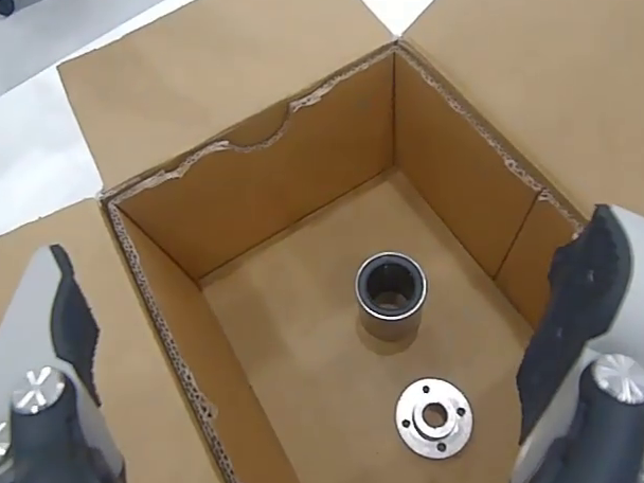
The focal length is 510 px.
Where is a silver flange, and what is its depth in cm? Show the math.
Location: (434, 418)
Edges: (433, 378), (433, 458)
Size in pixels = 458 − 378 = 80 px
True size ≈ 5.6 cm
Distance from the camera = focal length × true size / size in pixels = 510 × 5.6 / 80 = 35.7 cm
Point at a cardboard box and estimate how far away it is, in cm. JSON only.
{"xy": [265, 139], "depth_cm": 36.1}
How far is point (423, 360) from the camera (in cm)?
40.3
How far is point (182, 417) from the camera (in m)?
0.256
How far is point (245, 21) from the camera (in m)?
0.373
